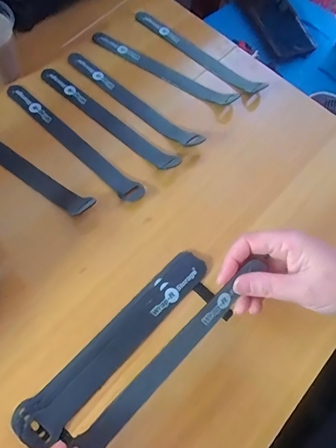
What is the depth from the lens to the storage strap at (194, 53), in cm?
45.2
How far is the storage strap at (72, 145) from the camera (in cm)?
38.1
